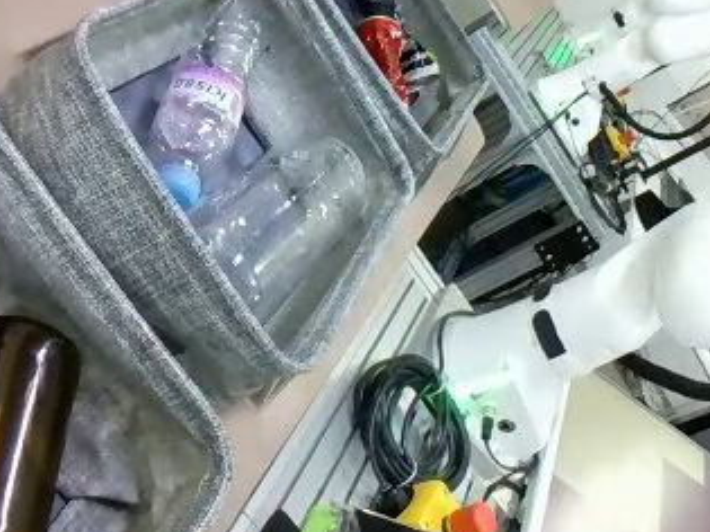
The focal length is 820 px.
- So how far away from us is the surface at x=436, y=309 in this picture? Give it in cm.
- Approx. 106.0 centimetres.
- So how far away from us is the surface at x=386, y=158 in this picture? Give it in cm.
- Approx. 64.1 centimetres.
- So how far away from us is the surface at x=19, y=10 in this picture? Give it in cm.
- Approx. 49.1 centimetres.
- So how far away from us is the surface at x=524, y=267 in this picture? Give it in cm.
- Approx. 213.7 centimetres.
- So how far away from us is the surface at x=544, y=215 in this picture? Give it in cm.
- Approx. 229.6 centimetres.
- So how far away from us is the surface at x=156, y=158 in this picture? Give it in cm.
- Approx. 53.5 centimetres.
